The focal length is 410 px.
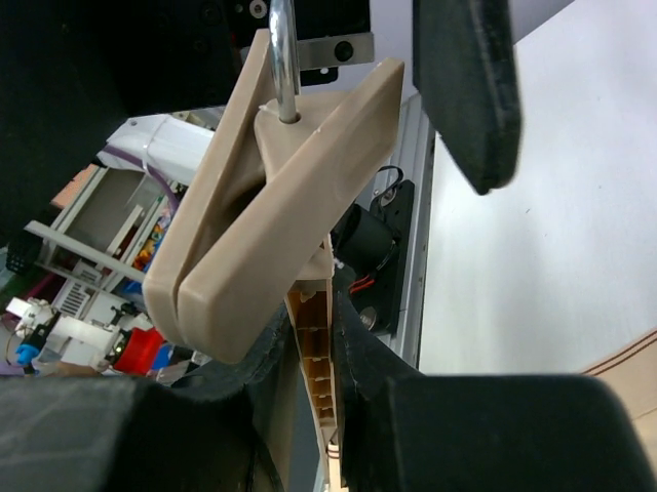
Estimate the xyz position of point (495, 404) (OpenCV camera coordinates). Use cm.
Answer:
(1.3, 1.3, 3.2)

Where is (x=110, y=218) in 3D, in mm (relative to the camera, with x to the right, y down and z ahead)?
(-1055, -145, 1932)

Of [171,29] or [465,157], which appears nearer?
[465,157]

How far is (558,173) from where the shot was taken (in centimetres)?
32.8

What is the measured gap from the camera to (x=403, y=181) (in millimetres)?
495

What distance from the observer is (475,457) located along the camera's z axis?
3.0 cm

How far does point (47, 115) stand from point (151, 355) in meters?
1.003

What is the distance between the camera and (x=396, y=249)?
430mm

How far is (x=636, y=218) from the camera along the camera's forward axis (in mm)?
260

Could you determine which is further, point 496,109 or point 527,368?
point 527,368

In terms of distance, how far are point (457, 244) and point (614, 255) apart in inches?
5.41

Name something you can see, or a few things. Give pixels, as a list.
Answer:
- end clip (268, 195)
- hanger bar (318, 379)

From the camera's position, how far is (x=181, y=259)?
0.181 feet

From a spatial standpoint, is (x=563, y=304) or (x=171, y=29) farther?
(x=563, y=304)

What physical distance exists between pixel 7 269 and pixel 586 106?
2.305 metres

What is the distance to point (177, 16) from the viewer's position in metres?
0.120

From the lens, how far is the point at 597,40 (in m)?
0.371

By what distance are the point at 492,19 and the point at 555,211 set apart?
0.291m
